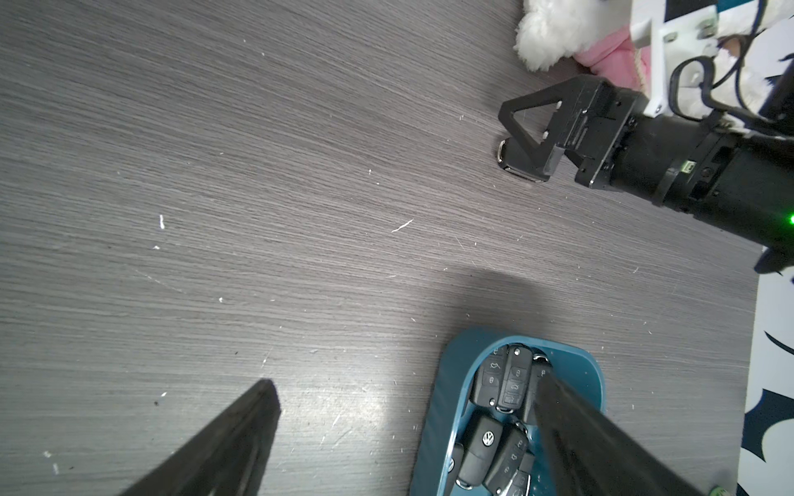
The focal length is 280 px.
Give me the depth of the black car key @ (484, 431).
10.7 in.
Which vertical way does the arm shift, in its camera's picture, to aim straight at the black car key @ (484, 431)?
Down.
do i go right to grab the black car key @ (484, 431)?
Yes.
